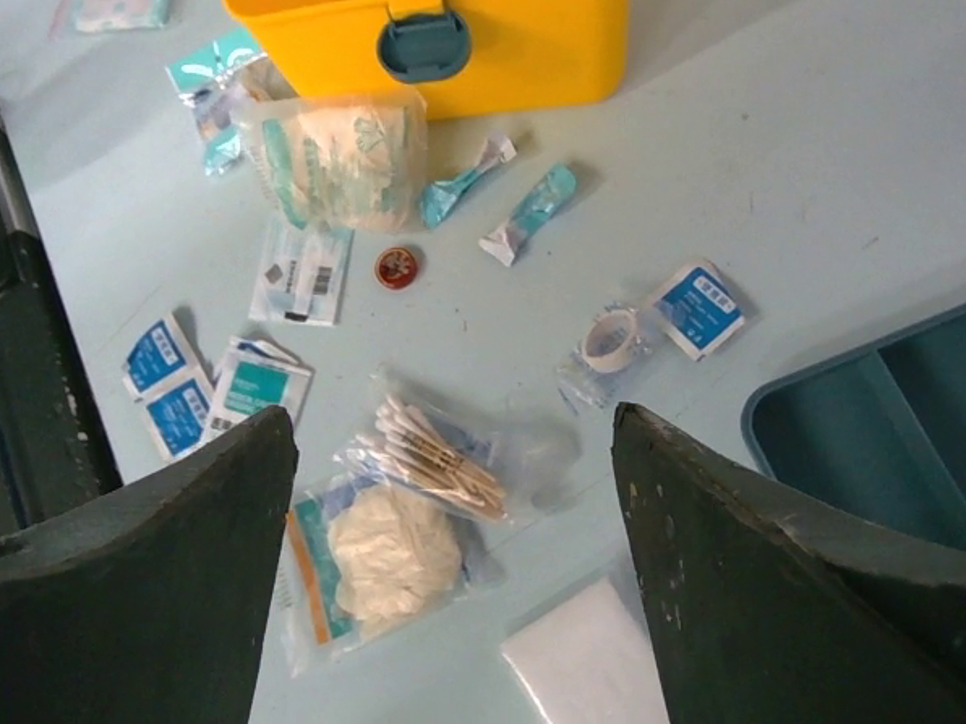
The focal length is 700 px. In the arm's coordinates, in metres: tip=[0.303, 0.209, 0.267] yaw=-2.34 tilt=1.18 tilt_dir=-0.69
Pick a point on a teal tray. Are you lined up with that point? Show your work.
Teal tray: at (952, 431)
Where the gripper would land, going straight down: (539, 495)
Gap right in the image ≈ 0.211 m
Gap up in the image ≈ 0.029 m
Image right, in the arm's axes = (cos(yaw), sin(yaw)) = (cos(-2.34), sin(-2.34)) = (-0.696, -0.718)
Image up, in the arm's axes = (-sin(yaw), cos(yaw)) = (0.718, -0.696)
Move = gap right × image right + gap up × image up = 0.211 × (-0.696, -0.718) + 0.029 × (0.718, -0.696) = (-0.126, -0.172) m
Target = tip + move = (0.303, 0.209) + (-0.126, -0.172) = (0.177, 0.037) m
Length of the move = √((-0.126)² + (-0.172)²) = 0.213 m
Lined up (within 0.02 m)? 0.213 ≥ 0.02, so no
